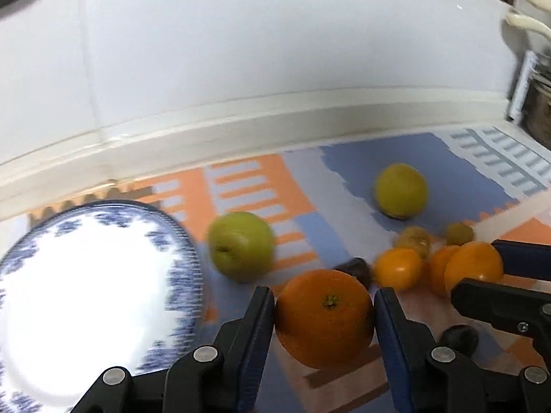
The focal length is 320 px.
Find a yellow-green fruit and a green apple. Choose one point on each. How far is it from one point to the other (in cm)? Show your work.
Yellow-green fruit: pixel (400, 191), depth: about 26.4 cm
Green apple: pixel (239, 240), depth: about 19.7 cm
Offset across the image: about 12.4 cm
Depth offset = 26.4 - 19.7 = 6.7 cm
Straight-line distance = sqrt(offset across the image^2 + depth offset^2) = sqrt(12.4^2 + 6.7^2) = 14.1 cm
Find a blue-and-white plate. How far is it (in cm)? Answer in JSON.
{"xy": [102, 287], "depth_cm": 19.2}
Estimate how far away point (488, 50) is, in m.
0.460
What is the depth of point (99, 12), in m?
0.195
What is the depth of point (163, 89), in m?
0.282
